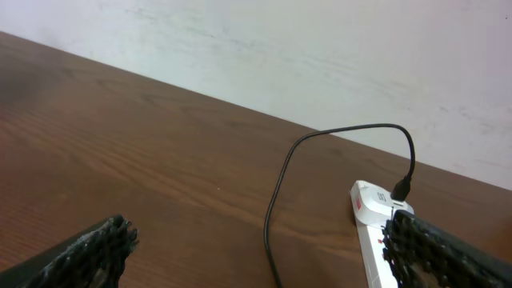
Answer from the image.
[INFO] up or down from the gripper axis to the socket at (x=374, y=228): down
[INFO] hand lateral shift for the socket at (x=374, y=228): 6 in right
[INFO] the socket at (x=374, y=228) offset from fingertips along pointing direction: 7 in
